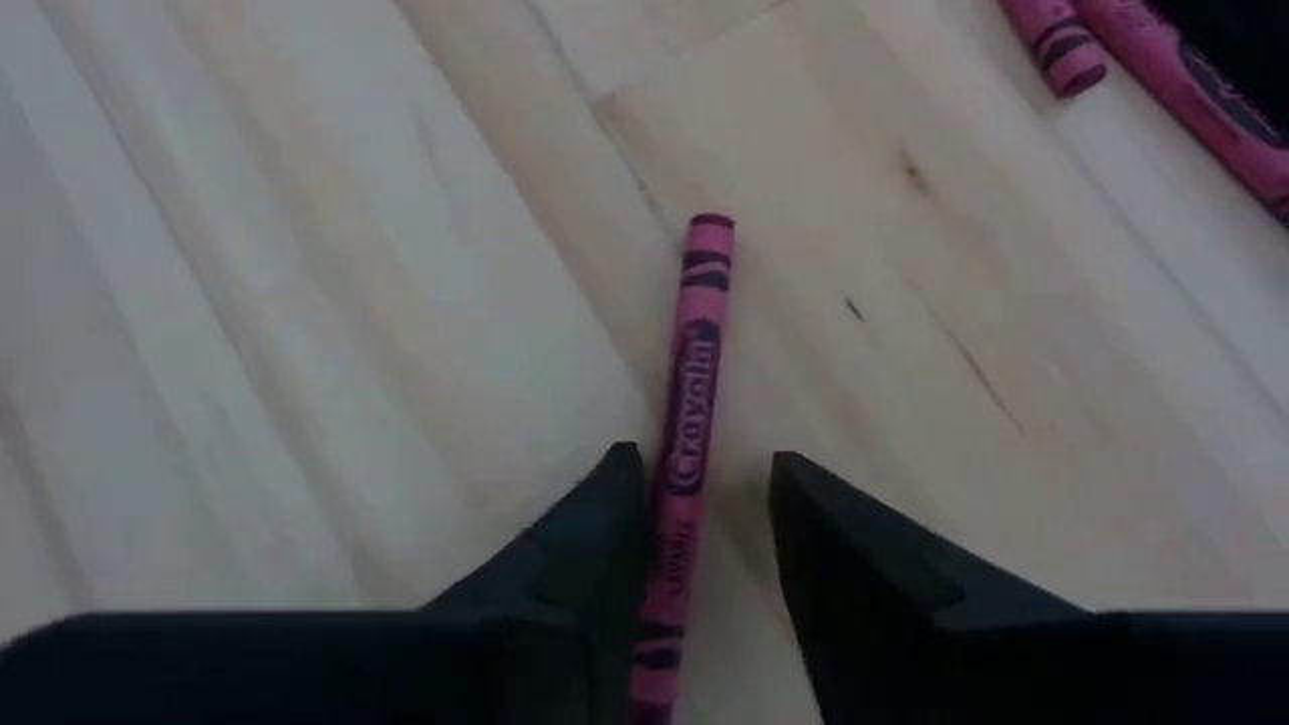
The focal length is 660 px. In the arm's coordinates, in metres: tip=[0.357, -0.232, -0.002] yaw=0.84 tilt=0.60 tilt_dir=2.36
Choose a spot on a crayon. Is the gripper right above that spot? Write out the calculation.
Crayon: at (687, 393)
Where the gripper would land: (713, 476)
Gap right in the image ≈ -0.005 m
Gap up in the image ≈ 0.013 m
Image right, in the arm's axes = (cos(yaw), sin(yaw)) = (cos(0.84), sin(0.84)) = (0.667, 0.745)
Image up, in the arm's axes = (-sin(yaw), cos(yaw)) = (-0.745, 0.667)
Move = gap right × image right + gap up × image up = -0.005 × (0.667, 0.745) + 0.013 × (-0.745, 0.667) = (-0.013, 0.005) m
Goal = tip + move = (0.357, -0.232) + (-0.013, 0.005) = (0.344, -0.227) m
Length of the move = √((-0.013)² + 0.005²) = 0.014 m
Lined up (within 0.02 m)? 0.014 < 0.02, so yes
